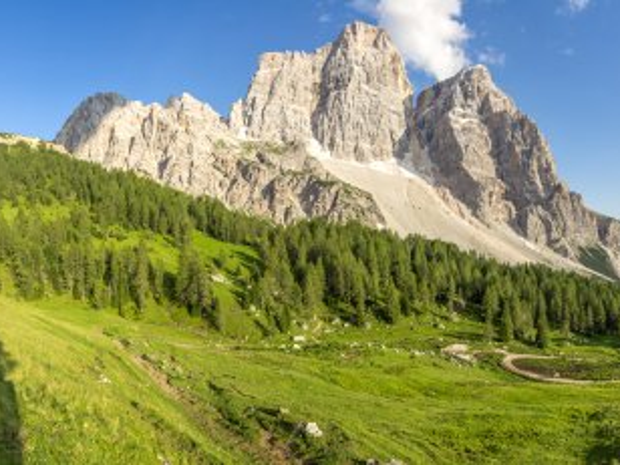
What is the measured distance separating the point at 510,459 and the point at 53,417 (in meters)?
30.0

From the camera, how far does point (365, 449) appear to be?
126 feet

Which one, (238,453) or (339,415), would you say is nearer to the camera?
(238,453)

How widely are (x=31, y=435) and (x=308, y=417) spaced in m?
20.7

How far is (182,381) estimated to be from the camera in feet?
145

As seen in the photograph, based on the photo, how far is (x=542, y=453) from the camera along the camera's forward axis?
158ft

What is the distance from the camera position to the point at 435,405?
62699mm

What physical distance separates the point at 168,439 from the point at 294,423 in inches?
423

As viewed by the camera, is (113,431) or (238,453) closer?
(113,431)

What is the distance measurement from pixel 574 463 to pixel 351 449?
18.2 metres

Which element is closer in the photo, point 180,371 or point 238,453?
point 238,453

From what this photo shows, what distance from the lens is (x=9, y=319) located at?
144ft

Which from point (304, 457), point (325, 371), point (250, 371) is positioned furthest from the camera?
point (325, 371)

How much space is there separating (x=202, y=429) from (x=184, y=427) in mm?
2575

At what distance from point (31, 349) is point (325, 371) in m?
40.6

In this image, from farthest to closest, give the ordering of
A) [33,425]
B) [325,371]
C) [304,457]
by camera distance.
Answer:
[325,371] > [304,457] > [33,425]

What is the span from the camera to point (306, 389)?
5796 cm

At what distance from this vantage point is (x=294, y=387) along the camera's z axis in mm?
57716

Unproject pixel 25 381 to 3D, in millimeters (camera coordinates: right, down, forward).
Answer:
(-9392, 5145, 28140)

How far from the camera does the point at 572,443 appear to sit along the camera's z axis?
2014 inches

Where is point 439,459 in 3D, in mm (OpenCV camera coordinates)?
(8049, 13455, 43705)

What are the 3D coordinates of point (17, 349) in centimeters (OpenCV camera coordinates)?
(-1120, 467, 3267)

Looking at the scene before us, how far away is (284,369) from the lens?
224ft
